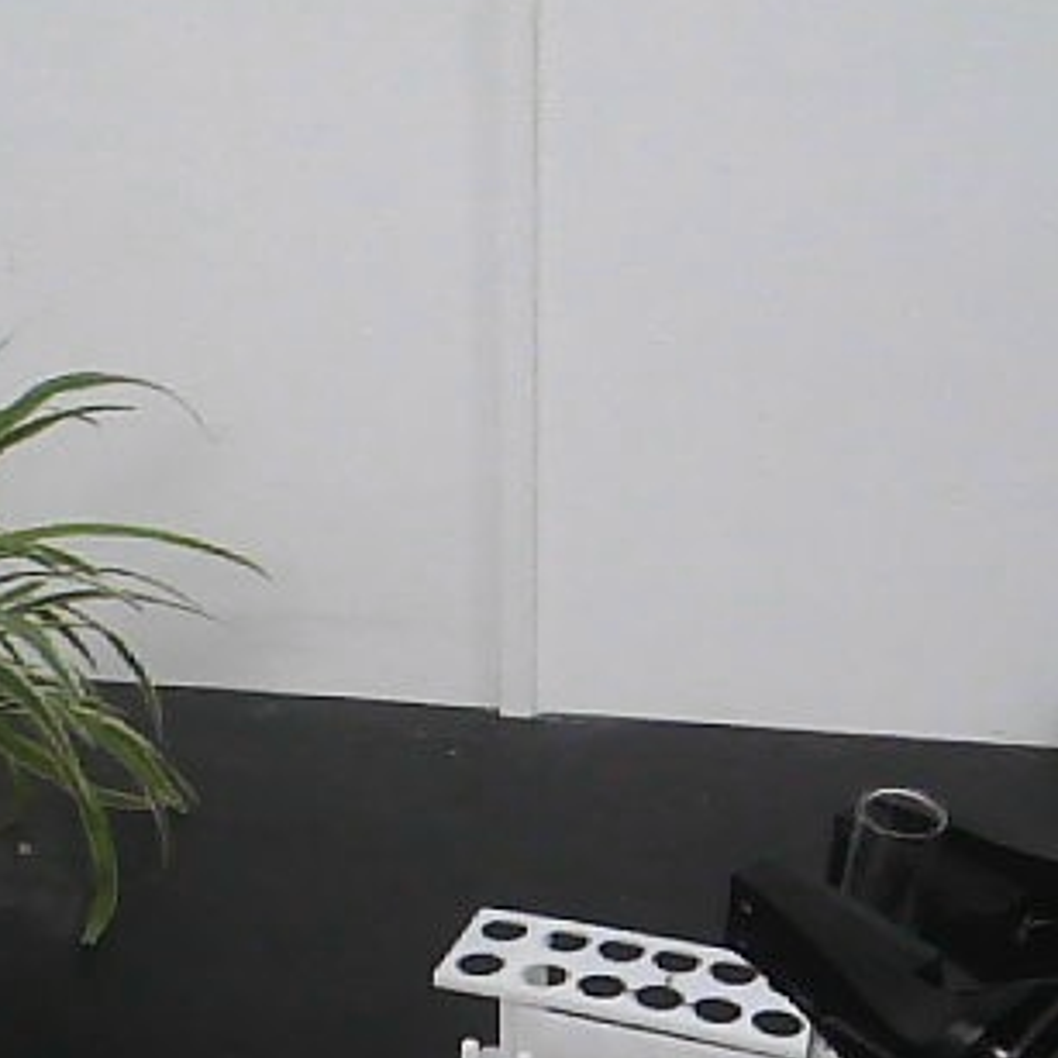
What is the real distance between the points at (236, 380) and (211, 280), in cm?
7.3
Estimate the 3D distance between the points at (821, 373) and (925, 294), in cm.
8.6
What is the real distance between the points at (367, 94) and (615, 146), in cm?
17.7
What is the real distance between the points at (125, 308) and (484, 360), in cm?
27.5
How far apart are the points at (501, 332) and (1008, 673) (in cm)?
44.8
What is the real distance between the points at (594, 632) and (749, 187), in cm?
33.9
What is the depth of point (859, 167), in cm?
113.8
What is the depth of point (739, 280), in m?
1.178
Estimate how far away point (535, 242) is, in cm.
117.4
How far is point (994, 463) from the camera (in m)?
1.192
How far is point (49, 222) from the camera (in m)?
1.251
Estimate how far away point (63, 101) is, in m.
1.216
